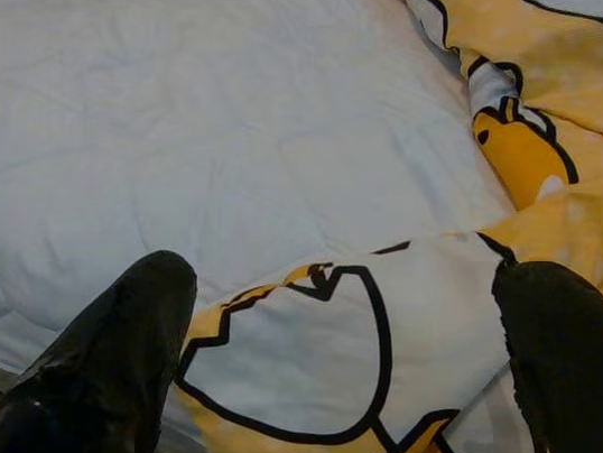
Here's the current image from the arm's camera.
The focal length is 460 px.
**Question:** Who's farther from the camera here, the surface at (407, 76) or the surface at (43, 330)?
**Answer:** The surface at (407, 76)

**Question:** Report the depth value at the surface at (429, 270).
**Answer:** About 0.232 m

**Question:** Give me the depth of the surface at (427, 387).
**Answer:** About 0.214 m

